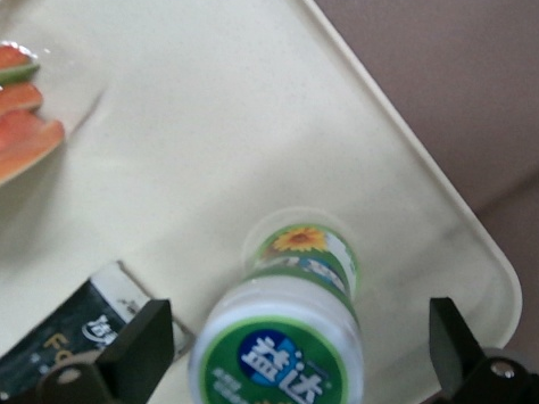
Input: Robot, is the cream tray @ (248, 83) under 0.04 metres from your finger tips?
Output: No.
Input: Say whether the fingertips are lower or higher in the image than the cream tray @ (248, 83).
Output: Lower.
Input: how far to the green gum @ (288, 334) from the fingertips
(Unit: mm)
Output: 27
